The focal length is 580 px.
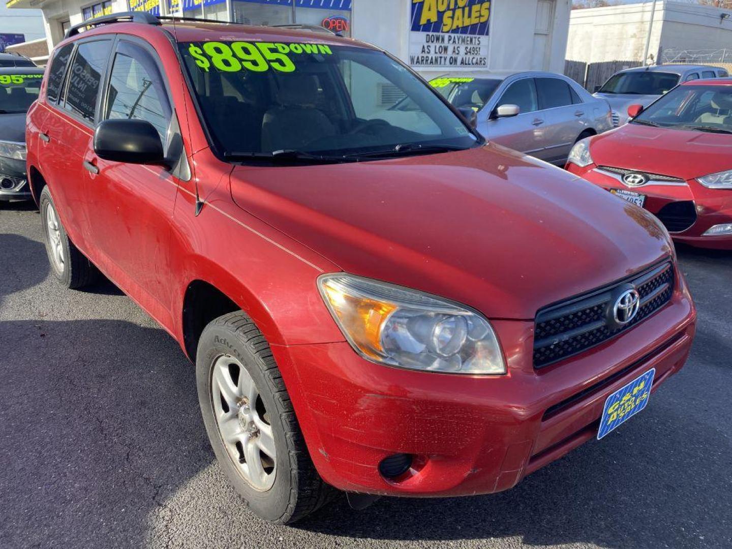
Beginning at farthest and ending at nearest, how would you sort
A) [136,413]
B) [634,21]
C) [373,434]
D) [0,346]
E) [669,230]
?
1. [634,21]
2. [669,230]
3. [0,346]
4. [136,413]
5. [373,434]

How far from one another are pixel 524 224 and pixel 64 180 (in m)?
2.98

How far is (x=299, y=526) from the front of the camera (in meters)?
2.22

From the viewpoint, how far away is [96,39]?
3586mm

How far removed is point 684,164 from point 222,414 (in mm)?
4596

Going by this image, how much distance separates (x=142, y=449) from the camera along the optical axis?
2650 millimetres

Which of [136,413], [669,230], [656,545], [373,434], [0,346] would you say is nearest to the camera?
[373,434]

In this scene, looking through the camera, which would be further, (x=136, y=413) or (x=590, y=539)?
(x=136, y=413)

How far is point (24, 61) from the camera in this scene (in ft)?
37.4

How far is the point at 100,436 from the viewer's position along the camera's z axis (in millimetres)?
2730

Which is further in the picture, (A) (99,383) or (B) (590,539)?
(A) (99,383)

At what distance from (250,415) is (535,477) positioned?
1265mm

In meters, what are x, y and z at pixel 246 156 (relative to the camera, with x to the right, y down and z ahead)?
(-0.51, -0.50, 2.46)

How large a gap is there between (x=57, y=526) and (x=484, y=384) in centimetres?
173

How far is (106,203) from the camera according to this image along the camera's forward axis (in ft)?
10.1

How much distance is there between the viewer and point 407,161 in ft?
8.91

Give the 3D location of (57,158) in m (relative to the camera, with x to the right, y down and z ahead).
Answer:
(-2.03, -0.76, 3.80)

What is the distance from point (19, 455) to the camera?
2.59 metres

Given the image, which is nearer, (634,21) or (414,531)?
(414,531)

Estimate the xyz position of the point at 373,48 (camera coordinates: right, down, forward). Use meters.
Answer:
(0.05, -1.42, 3.62)

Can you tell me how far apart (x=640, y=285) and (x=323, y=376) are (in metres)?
1.28

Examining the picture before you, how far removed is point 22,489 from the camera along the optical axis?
2.39 metres

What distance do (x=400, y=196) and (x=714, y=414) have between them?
2.06 metres
